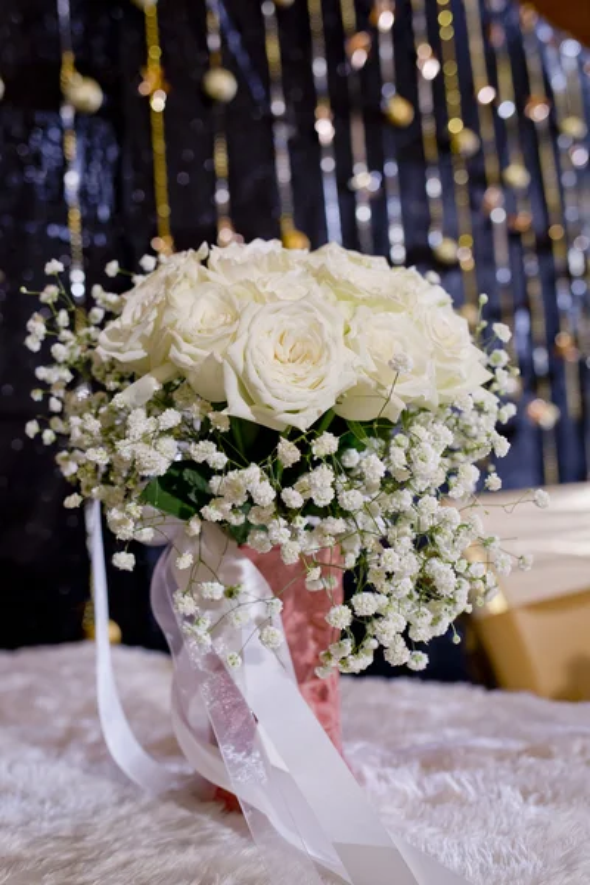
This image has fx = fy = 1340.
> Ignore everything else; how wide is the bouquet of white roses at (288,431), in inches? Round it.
Roughly 13 inches
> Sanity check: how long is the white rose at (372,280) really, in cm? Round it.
Roughly 9 centimeters
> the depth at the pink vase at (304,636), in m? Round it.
Roughly 0.87 meters
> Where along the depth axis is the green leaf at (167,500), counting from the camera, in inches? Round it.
Roughly 32 inches
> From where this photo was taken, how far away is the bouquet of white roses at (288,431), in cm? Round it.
Roughly 78 centimeters
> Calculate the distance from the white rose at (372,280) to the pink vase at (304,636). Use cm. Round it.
Roughly 24 centimeters
